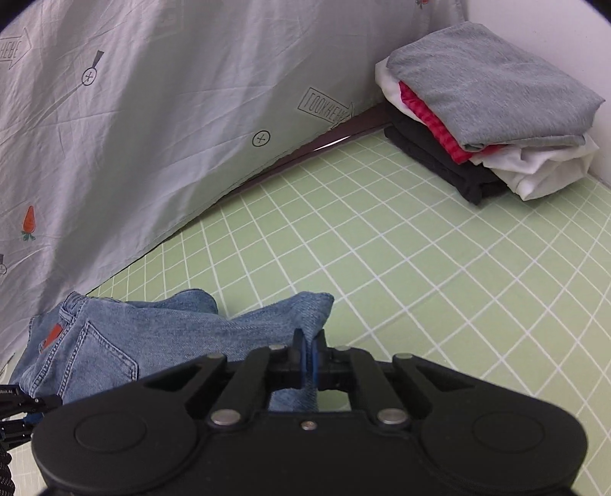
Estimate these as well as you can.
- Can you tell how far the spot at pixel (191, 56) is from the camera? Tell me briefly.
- Roughly 282 mm from the viewpoint.
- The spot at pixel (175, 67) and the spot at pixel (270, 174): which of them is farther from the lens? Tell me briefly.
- The spot at pixel (270, 174) lies farther out.
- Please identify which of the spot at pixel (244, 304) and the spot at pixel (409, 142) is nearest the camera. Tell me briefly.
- Pretty sure it's the spot at pixel (244, 304).
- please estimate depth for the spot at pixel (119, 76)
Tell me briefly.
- I'd estimate 251 mm.
